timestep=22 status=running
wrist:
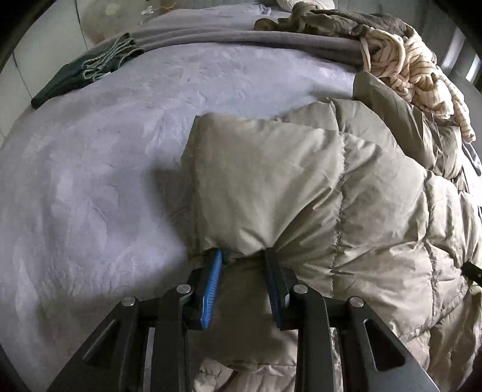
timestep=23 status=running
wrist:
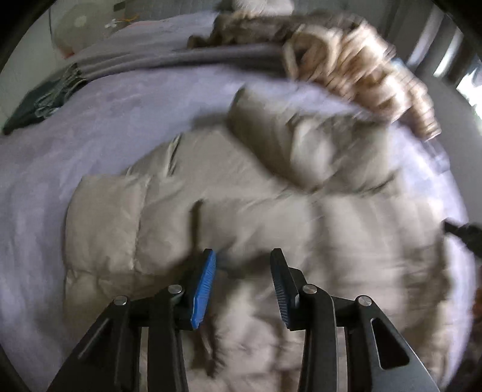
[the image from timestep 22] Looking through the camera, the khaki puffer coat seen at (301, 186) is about 4 inches away.
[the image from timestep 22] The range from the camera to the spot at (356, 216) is 4 inches.
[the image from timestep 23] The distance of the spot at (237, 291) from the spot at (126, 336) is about 3 inches.
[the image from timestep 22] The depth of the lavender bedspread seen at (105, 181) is 5 inches.
